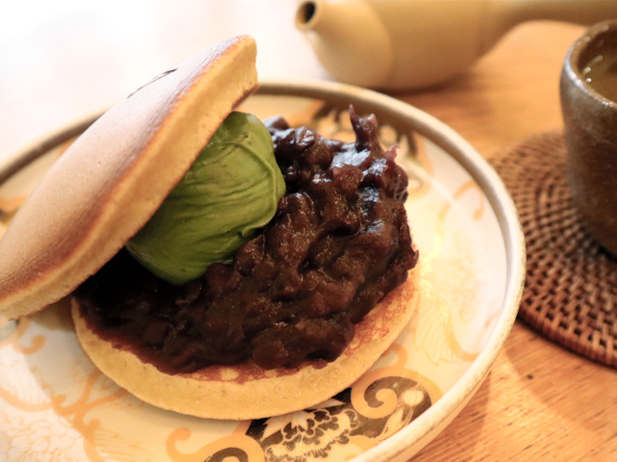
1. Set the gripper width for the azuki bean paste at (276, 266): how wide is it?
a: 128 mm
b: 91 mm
b
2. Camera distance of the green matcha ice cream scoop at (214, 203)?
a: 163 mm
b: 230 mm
a
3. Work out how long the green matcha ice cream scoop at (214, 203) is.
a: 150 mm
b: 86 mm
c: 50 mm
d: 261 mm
c
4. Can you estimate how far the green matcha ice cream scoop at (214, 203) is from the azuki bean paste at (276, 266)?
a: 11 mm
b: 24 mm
b
